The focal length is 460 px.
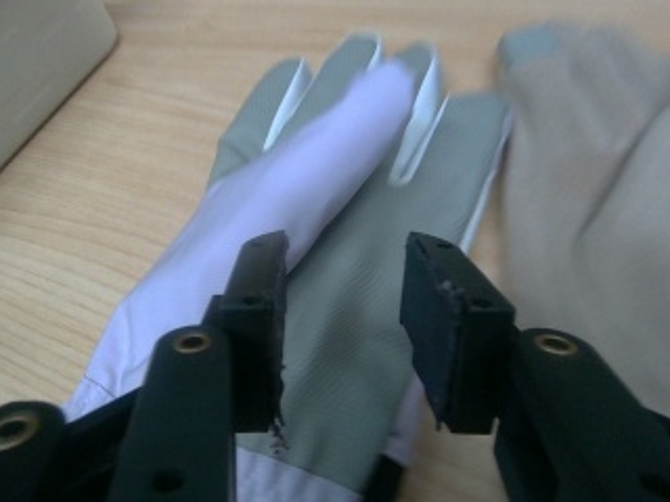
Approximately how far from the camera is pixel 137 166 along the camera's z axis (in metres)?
0.227

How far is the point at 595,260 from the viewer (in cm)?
15.0

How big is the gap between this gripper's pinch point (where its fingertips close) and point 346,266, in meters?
0.019

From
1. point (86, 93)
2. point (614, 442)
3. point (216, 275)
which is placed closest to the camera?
point (614, 442)

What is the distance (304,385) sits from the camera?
12.2cm

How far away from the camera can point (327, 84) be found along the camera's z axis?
0.194 m

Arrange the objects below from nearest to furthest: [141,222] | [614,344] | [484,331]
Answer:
[484,331]
[614,344]
[141,222]

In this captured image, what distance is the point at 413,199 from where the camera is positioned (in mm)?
159

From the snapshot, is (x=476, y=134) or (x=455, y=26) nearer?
(x=476, y=134)

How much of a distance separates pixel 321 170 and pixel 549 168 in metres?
0.090

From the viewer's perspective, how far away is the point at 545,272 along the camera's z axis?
15.7cm

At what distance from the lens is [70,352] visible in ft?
0.573

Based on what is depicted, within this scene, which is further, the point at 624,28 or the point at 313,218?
the point at 624,28

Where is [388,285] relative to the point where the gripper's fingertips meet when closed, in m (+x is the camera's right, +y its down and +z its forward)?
(0.014, 0.003, 0.016)

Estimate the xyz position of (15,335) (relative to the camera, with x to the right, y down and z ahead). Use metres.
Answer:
(-0.137, 0.036, 0.184)

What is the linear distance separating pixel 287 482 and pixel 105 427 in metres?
0.066

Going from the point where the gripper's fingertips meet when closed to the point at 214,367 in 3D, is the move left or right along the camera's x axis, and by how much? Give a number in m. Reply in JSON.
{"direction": "left", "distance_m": 0.017}

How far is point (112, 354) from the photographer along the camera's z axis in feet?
0.410

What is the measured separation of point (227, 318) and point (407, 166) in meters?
0.115

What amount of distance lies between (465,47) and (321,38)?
0.080 metres

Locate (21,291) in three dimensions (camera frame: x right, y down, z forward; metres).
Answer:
(-0.142, 0.019, 0.195)

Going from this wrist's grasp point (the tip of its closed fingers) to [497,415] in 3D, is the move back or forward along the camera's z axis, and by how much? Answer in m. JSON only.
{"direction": "back", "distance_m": 0.036}

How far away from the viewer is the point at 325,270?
133mm

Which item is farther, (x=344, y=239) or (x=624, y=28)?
(x=624, y=28)

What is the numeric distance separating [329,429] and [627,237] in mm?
108

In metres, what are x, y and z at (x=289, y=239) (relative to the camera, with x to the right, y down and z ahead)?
(-0.012, -0.003, 0.122)

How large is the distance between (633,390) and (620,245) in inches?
1.71
